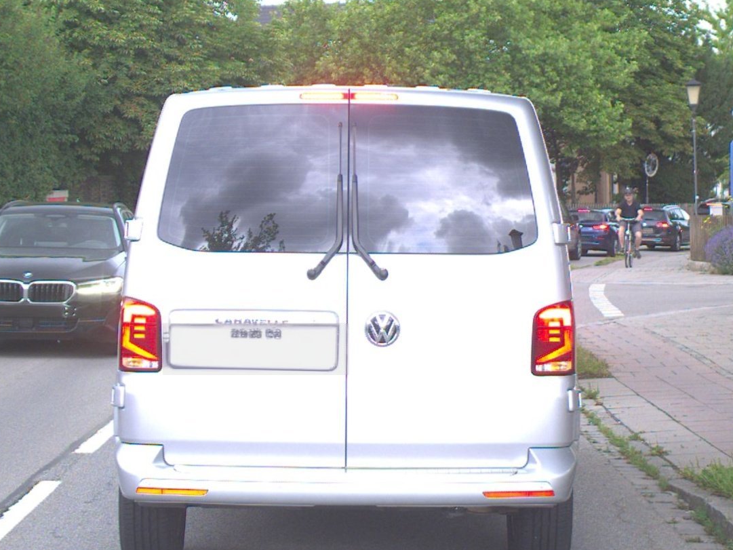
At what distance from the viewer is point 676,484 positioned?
41.2 feet

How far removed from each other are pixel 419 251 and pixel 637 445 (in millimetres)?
5988

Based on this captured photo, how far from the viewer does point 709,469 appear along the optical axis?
13.1 meters

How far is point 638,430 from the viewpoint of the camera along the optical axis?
15.4 meters

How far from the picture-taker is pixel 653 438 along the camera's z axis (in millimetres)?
14806

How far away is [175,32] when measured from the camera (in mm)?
57339

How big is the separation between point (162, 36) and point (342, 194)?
47.9 m

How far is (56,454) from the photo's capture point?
45.4 ft

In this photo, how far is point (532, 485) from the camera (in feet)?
28.6

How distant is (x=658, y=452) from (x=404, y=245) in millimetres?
5675

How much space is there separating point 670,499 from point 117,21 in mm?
44724

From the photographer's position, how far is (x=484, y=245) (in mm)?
8790

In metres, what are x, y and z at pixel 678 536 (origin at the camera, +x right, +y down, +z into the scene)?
(1.42, 1.18, 10.59)

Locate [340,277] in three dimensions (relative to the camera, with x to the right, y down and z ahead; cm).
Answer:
(-10, 1, 868)

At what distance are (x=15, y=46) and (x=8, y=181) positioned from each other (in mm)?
4129

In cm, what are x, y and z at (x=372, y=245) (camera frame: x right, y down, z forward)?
(2, -11, 876)

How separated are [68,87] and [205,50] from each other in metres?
7.22

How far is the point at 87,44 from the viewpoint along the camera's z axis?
52.4 m
